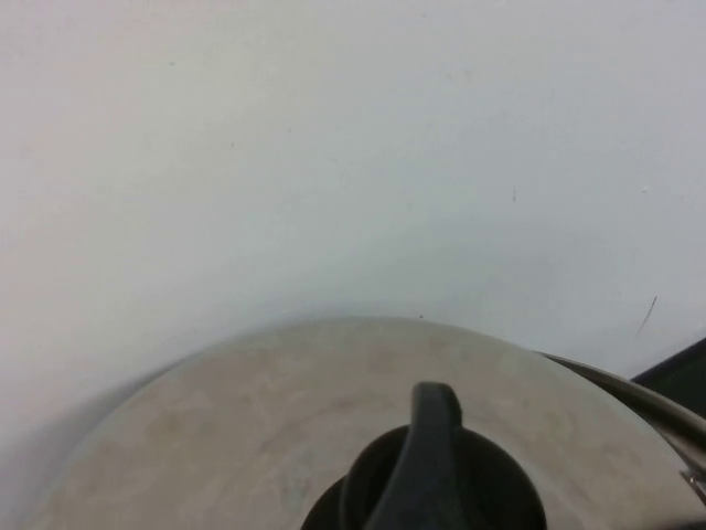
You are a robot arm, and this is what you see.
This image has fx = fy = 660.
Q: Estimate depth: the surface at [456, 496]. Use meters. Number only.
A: 0.077
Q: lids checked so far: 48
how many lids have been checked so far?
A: 48 lids have been checked so far.
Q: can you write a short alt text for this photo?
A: black ridged knob in front of a tan disc
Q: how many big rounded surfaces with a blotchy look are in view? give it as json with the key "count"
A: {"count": 1}
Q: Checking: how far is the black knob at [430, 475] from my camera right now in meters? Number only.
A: 0.081
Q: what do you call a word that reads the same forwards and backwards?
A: it's called a palindrome, like "level".
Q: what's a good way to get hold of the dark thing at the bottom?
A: pinch the raised ridge from both sides
